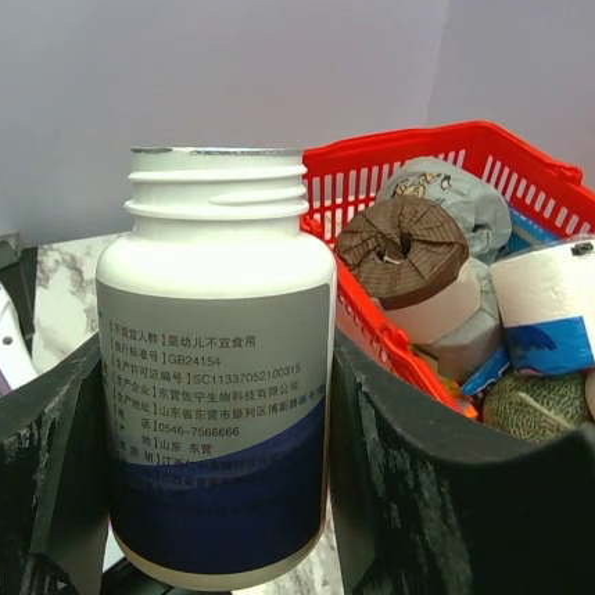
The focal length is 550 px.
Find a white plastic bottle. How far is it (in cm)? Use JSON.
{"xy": [218, 296], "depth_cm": 9.4}
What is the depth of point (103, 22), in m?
0.760
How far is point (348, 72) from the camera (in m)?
0.901
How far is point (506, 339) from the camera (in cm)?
52.5
